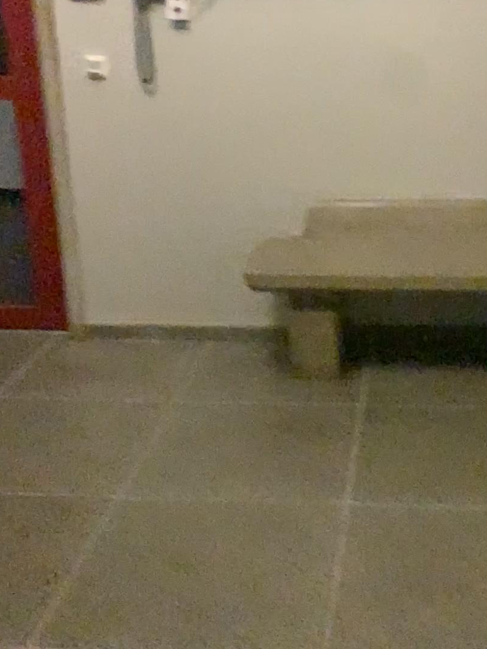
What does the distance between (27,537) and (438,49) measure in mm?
2272

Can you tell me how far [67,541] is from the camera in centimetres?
268

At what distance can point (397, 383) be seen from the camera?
3571 mm

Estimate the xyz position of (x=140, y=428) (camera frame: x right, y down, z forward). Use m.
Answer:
(-0.35, 0.35, 3.31)

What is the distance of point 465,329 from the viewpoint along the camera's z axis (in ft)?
12.3

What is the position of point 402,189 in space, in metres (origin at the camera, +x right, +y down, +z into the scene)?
(0.63, -0.54, 3.77)

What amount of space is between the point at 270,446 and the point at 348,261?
2.53 feet

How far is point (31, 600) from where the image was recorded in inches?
96.7

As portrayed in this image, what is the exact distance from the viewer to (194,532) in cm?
269

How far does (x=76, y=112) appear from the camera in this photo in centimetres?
391

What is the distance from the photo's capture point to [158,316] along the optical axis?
164 inches

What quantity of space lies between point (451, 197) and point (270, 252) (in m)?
0.76

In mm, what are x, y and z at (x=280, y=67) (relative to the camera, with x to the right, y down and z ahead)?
(143, -1004, 3701)

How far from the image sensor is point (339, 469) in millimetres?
2973

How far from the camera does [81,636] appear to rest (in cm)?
231
